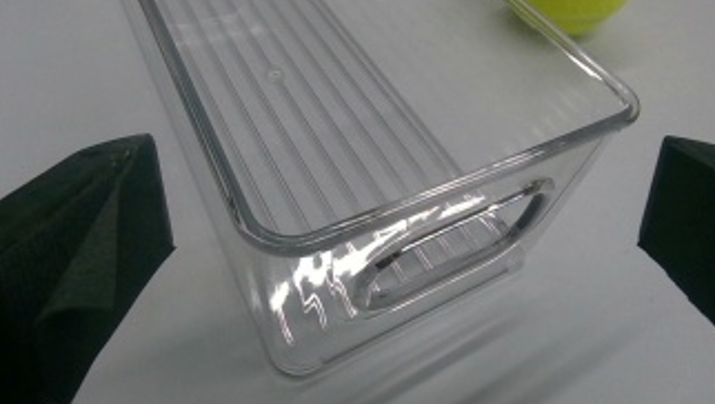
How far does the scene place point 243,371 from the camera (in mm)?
228

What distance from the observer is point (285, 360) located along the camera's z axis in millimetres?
234

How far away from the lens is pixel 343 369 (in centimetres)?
23.6

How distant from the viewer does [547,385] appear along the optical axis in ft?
0.823

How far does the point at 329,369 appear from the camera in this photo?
0.769 feet
